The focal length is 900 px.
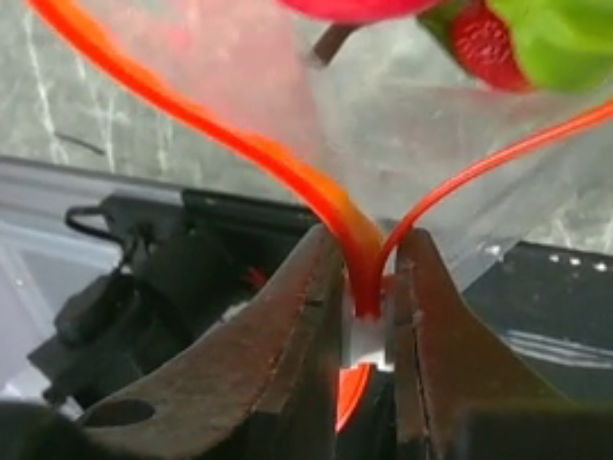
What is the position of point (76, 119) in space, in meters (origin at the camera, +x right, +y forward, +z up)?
(-0.158, 0.633, 0.077)

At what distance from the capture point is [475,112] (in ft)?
1.38

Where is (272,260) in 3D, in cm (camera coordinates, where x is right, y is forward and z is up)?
(-2.1, 58.5, -1.9)

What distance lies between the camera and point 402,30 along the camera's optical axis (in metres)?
0.42

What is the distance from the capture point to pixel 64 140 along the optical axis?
658 millimetres

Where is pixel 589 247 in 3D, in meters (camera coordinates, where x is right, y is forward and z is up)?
(0.141, 0.437, -0.009)

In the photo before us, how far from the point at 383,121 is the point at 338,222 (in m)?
0.33

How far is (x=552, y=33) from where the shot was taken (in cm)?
18.1

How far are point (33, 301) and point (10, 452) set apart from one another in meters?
0.86

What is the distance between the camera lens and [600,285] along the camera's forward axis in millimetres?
445

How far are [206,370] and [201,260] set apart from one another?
0.50 meters

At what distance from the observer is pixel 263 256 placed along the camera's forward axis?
58.9 cm

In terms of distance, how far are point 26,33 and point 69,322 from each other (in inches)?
8.03

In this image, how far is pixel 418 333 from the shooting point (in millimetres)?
98

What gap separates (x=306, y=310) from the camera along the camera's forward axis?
0.11 meters

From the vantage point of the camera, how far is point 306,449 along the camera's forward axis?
0.07 meters
